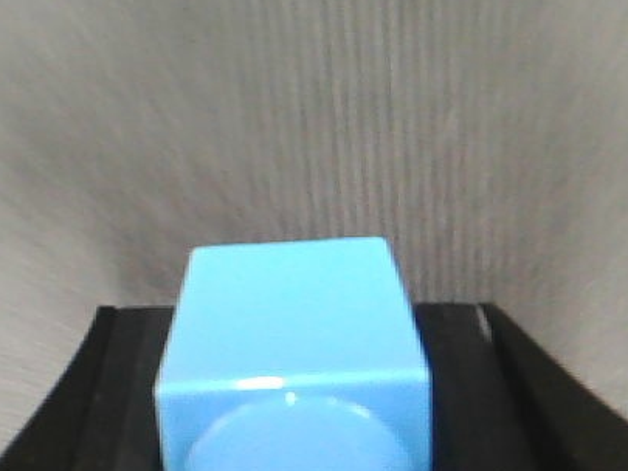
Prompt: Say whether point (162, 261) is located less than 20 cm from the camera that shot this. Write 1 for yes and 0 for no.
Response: 1

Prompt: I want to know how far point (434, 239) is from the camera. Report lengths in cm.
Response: around 14.0 cm

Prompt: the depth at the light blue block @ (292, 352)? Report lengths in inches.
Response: around 3.5 in

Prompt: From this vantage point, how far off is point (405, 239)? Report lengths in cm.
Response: around 14.0 cm

